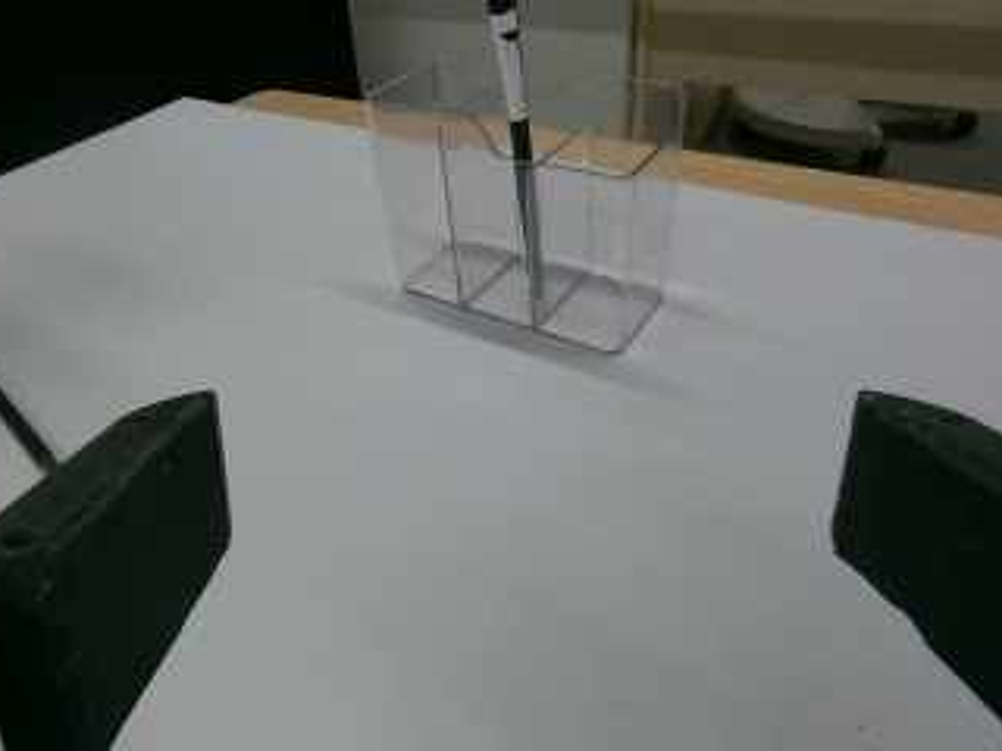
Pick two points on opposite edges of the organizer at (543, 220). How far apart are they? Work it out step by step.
Physical span ≈ 13.3 cm
Opposite edges: (383, 189), (673, 220)
Apparent span = √((673 − 383)² + (220 − 189)²) = 292 px
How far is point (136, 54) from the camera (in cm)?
135.5
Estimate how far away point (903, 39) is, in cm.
118.4
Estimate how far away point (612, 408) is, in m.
0.279
